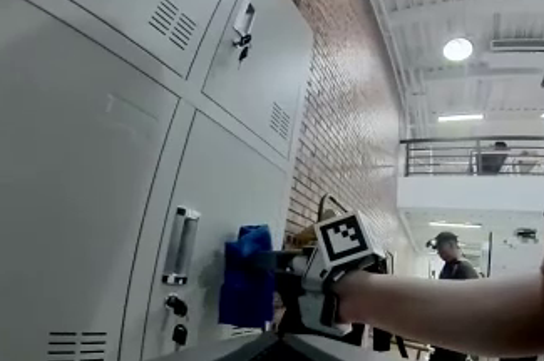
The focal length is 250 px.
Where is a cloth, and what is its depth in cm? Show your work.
Location: (245, 276)
Endpoints: (223, 276), (273, 278)
Apparent size = √((273 - 223)² + (278 - 276)²) = 50 px
True size ≈ 7.9 cm
Distance from the camera = focal length · true size / apparent size = 250 · 7.9 / 50 = 39.5 cm
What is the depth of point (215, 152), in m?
0.385
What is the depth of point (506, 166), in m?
3.746
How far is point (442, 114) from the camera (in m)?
4.600
